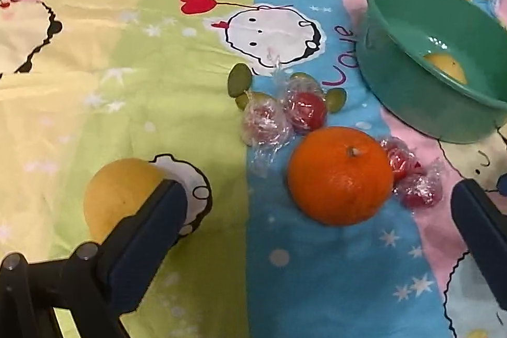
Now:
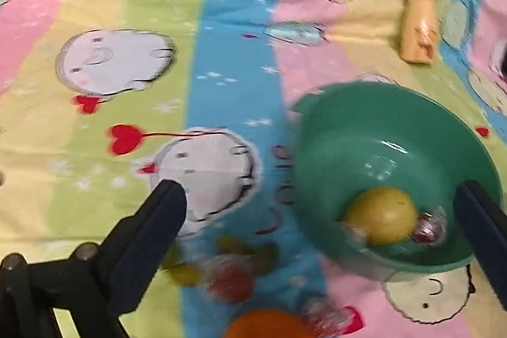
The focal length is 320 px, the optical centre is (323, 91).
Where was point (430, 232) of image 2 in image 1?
hidden
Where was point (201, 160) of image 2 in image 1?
[270, 25]
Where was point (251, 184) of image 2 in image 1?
[317, 48]
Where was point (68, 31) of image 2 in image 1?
out of view
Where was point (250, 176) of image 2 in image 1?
[315, 42]
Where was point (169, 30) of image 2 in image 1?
out of view
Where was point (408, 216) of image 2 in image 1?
[461, 80]
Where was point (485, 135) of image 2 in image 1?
out of view
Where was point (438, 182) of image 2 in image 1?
[478, 79]
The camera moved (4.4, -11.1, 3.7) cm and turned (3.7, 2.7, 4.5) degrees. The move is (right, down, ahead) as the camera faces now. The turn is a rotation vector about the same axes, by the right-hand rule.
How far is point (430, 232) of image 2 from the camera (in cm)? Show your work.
Same point in image 1: hidden, so can't triangulate
Depth by eye ≈ 27.1 cm
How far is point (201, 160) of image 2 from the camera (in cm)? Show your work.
Same point in image 1: (270, 25)
Lens distortion: too large to triangulate
Depth by eye ≈ 29.1 cm
